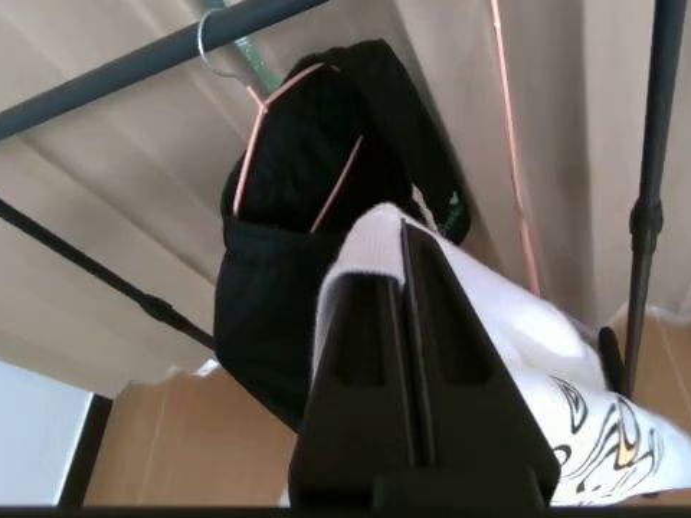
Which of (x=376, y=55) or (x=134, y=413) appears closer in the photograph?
(x=376, y=55)

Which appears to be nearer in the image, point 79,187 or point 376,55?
point 376,55

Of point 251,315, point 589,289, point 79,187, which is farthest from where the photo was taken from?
point 589,289

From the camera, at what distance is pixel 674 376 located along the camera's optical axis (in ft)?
3.615

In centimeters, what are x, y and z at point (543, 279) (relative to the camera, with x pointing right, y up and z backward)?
(45.2, -4.8, -105.8)

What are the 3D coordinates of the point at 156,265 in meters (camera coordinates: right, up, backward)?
(-0.415, -0.015, -1.045)

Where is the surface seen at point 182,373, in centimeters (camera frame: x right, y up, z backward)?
(-57.1, -40.2, -166.0)

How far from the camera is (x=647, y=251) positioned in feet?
1.810

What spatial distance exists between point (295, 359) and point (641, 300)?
0.511 m

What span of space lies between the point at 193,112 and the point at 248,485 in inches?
45.09

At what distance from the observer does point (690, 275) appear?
39.01 inches

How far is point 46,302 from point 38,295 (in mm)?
34

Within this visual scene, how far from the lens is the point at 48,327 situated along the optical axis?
1.268 meters

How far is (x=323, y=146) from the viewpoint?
1.737 ft

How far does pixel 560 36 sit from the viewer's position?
0.549 meters

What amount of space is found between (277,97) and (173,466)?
1.442 metres

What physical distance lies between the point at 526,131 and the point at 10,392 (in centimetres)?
158.2

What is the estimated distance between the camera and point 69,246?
2.182 feet

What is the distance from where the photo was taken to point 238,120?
0.720 metres

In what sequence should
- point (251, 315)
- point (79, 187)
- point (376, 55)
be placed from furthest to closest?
1. point (79, 187)
2. point (376, 55)
3. point (251, 315)

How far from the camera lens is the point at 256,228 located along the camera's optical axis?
41.3 cm

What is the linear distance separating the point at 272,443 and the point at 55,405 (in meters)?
0.732
